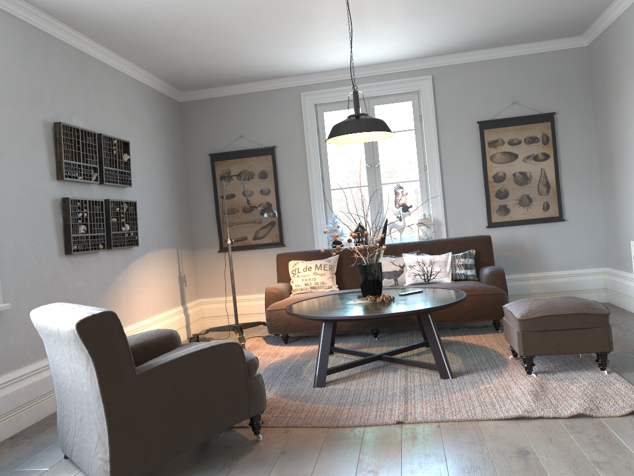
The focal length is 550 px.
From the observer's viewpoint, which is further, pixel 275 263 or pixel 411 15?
pixel 275 263

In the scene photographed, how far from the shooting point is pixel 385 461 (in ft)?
7.92

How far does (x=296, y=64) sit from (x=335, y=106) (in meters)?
0.73

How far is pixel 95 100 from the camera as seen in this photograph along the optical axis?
458 cm

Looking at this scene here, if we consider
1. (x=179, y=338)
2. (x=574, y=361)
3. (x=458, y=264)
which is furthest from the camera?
(x=458, y=264)

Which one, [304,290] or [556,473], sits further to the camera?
[304,290]

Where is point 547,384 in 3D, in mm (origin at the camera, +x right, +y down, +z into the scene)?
(1346, 875, 3204)

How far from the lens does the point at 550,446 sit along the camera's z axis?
7.89 feet

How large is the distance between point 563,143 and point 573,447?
4.11 m

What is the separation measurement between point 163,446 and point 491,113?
15.8ft

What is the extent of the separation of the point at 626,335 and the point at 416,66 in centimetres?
336

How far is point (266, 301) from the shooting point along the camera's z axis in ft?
16.6

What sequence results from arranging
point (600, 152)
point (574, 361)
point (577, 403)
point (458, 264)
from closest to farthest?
1. point (577, 403)
2. point (574, 361)
3. point (458, 264)
4. point (600, 152)

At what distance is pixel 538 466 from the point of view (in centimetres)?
223

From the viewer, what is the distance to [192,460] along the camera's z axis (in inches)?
103

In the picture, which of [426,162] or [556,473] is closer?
[556,473]

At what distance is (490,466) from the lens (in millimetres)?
2272

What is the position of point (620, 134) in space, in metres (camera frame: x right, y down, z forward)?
(2.79, -0.92, 5.05)

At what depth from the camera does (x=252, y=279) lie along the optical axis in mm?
6292

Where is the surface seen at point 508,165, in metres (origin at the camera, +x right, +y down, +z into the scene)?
(2.01, -0.73, 5.78)

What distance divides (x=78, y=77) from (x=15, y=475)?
299 centimetres

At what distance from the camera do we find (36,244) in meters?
3.68

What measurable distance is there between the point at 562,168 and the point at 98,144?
14.8ft
